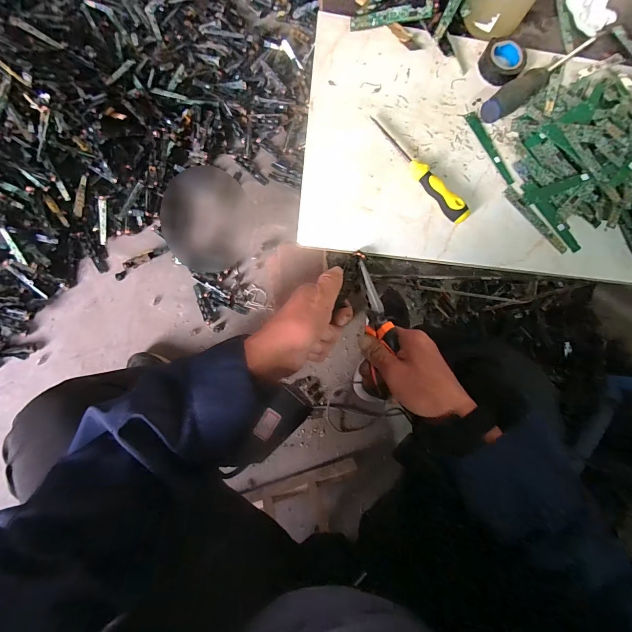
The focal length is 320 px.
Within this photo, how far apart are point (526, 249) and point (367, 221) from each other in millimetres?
193

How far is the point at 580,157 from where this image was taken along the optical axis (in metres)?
0.369

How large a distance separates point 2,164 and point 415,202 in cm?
77.2

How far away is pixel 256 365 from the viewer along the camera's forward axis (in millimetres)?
266

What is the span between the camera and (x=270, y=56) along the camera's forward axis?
803mm

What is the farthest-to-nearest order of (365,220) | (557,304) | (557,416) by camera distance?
1. (557,304)
2. (557,416)
3. (365,220)

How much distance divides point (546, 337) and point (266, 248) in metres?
0.676

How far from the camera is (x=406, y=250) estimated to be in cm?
36.0

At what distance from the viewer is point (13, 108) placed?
0.589 metres

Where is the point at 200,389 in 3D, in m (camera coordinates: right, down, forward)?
(-0.086, 0.054, 0.240)

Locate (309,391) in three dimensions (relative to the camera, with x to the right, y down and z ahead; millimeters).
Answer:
(-14, 173, 741)

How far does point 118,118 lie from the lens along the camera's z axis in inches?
26.74

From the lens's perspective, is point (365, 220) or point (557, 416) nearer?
point (365, 220)

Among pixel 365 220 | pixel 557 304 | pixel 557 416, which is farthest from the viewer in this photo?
pixel 557 304

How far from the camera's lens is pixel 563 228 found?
379 millimetres

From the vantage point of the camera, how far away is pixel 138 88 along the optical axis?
0.726 metres

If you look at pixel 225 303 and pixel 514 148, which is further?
pixel 225 303

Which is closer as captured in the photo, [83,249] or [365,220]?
[365,220]

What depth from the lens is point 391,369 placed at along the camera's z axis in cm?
31.5

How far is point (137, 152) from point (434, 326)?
0.792m

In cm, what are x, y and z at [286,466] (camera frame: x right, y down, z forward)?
(-6.3, 32.7, 70.7)

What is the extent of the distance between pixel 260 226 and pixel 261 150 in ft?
0.626

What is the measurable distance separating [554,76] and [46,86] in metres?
0.845
